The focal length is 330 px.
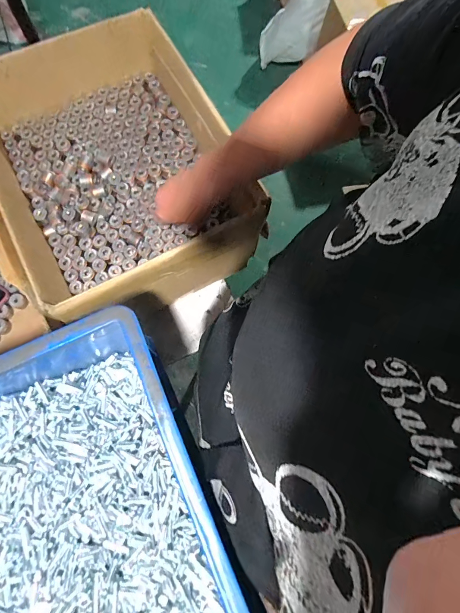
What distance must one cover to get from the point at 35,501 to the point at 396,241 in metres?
0.416

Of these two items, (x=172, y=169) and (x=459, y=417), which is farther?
(x=172, y=169)

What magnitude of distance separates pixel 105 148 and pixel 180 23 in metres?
1.508

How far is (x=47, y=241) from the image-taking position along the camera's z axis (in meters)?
0.538

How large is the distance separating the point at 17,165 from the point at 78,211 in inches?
5.60

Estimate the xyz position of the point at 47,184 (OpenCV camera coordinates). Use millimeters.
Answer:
(-313, -210, 528)

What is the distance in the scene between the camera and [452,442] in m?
0.128

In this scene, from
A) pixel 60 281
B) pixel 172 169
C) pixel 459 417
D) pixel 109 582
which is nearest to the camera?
pixel 459 417

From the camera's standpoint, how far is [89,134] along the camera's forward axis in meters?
0.564

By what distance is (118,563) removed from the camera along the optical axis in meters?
0.355

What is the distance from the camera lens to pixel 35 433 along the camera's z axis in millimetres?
347

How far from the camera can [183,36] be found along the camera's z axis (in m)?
1.559

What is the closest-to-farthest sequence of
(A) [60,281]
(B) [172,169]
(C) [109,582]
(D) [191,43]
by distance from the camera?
(C) [109,582] < (A) [60,281] < (B) [172,169] < (D) [191,43]

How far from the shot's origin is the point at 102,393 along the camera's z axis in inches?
15.23

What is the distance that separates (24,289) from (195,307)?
0.325 metres

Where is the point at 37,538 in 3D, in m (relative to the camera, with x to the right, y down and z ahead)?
(-0.200, 0.237, 0.341)

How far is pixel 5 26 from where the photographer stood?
1348 millimetres

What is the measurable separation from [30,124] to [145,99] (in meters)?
0.216

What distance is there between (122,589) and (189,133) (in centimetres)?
64.4

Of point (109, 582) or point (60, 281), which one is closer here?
point (109, 582)

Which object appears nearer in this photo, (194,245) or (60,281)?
(194,245)

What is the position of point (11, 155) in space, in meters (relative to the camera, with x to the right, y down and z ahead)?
(-0.394, -0.272, 0.545)

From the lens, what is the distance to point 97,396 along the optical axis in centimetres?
38.4
